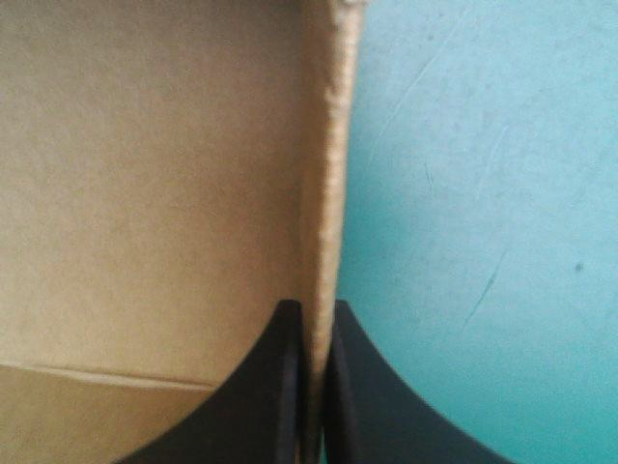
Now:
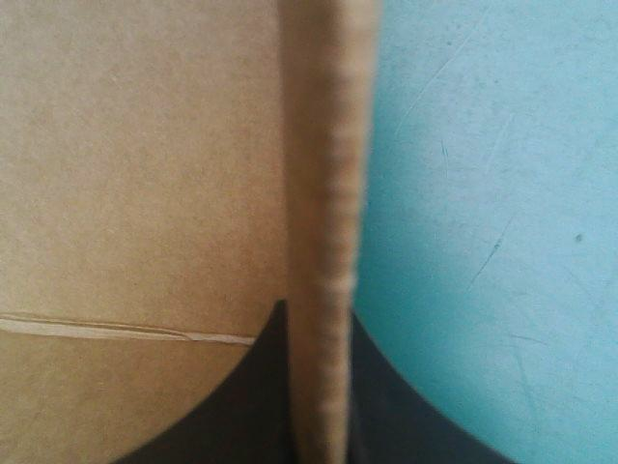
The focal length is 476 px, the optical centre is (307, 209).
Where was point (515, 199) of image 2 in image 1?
[510, 227]
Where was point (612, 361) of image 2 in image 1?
[610, 390]
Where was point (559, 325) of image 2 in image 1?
[557, 360]
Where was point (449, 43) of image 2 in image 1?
[429, 37]
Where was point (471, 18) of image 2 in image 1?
[456, 4]
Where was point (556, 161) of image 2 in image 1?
[556, 181]
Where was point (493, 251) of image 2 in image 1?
[488, 287]
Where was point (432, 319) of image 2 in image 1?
[422, 366]
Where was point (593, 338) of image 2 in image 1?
[591, 370]
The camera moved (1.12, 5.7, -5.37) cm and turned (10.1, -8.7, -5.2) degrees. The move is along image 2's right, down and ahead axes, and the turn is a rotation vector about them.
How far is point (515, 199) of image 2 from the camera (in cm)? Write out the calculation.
In image 1: (510, 227)
Lens distortion: small
With the camera's turn undone = (510, 227) rotated by (-10.1, 8.7, 5.2) degrees = (602, 342)
Parallax in y = 342 − 199 = 143 px
Pixels from centre = 342 − 209 = 133 px
Depth = (focal length × move down − pixels from centre × move ahead) / parallax = (476 × 5.7 − 133 × (-5.37)) / 143 = (2713.2 − (-714.21)) / 143 = 3427.41 / 143 = 24.0 cm
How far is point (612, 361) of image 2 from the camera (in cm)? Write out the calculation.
In image 1: (610, 390)
Lens distortion: small
With the camera's turn undone = (610, 390) rotated by (-10.1, 8.7, 5.2) degrees = (737, 564)
Parallax in y = 564 − 361 = 203 px
Pixels from centre = 564 − 209 = 355 px
Depth = (focal length × move down − pixels from centre × move ahead) / parallax = (476 × 5.7 − 355 × (-5.37)) / 203 = (2713.2 − (-1906.35)) / 203 = 4619.55 / 203 = 22.8 cm
